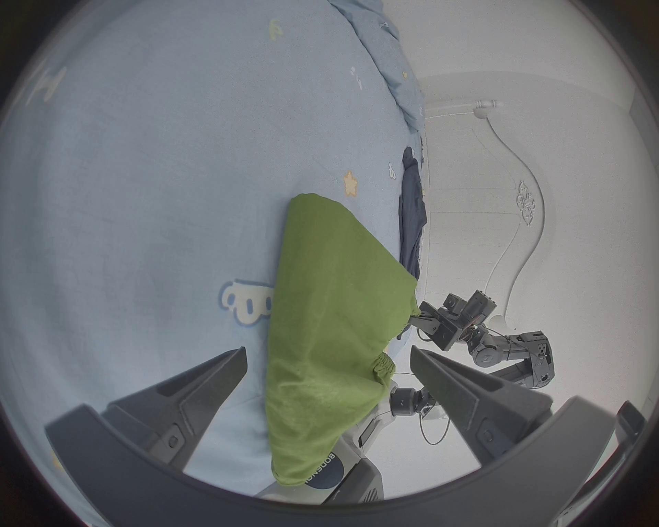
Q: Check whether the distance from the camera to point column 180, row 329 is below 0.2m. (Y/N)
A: Y
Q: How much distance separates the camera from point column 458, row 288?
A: 0.735m
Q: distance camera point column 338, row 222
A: 0.138m
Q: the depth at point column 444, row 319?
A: 0.283m
